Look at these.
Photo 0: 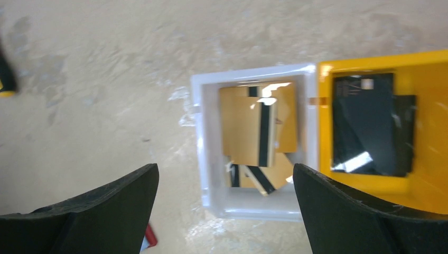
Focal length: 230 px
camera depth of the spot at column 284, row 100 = 272 millimetres.
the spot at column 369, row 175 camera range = 275 millimetres.
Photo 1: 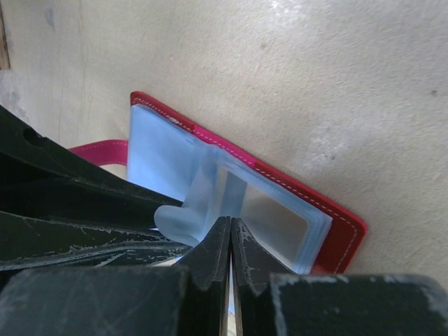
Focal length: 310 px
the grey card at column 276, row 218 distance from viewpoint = 145 millimetres.
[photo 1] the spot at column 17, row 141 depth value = 108 millimetres.
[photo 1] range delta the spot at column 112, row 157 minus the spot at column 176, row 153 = 46 millimetres.
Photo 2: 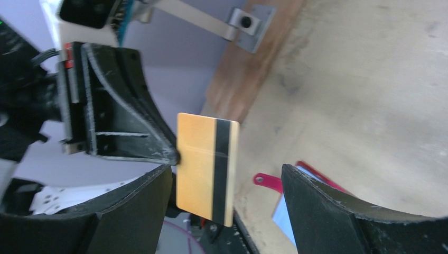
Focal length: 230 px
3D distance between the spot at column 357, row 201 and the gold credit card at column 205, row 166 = 115 millimetres.
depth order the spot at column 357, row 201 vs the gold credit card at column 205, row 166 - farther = The gold credit card at column 205, row 166.
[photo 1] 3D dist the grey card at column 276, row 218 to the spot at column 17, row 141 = 109 millimetres.
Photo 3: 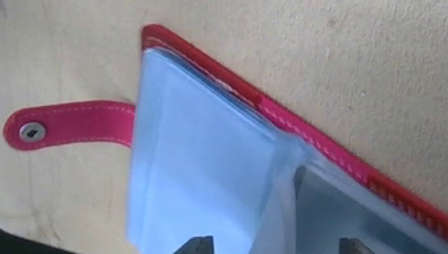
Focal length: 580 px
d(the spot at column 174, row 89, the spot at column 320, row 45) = 62 millimetres.
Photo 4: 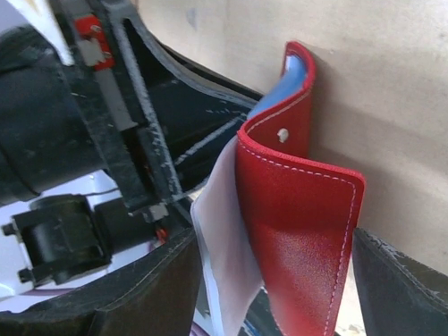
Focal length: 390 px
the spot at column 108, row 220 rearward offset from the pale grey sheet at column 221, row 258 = 295 millimetres.
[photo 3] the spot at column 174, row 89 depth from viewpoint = 201 millimetres.
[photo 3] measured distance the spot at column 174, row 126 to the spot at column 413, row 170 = 91 millimetres.
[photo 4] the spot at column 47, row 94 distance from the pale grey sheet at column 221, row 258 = 96 millimetres.
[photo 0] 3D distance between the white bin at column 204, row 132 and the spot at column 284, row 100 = 105 millimetres.
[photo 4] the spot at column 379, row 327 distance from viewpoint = 98 millimetres.
